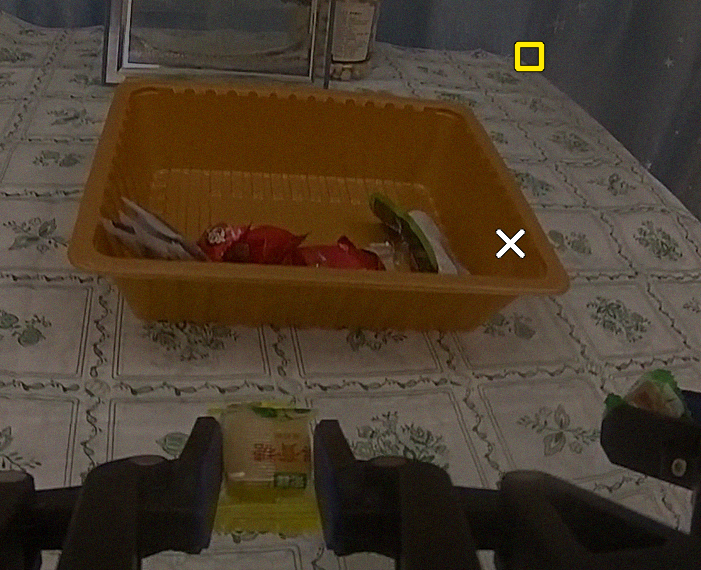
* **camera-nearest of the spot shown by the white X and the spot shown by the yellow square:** The spot shown by the white X.
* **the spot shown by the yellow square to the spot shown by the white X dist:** 0.665 meters.
